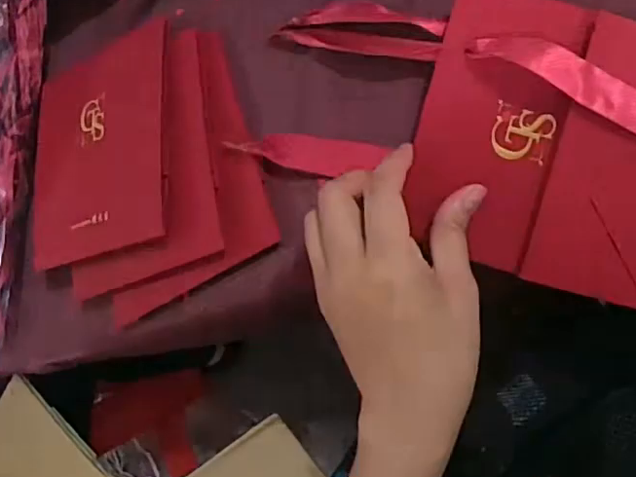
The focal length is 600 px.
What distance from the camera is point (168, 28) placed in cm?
36.6

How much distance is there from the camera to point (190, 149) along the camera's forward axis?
0.35m

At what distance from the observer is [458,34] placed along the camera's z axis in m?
0.28

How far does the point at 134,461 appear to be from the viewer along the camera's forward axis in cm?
150.9

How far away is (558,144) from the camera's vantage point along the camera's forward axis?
0.27m

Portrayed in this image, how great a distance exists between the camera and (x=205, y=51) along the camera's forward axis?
0.35 meters

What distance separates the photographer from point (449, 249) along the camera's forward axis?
28.1 centimetres

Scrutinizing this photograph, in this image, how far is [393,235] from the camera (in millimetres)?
259

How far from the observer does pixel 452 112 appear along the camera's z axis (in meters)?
0.29
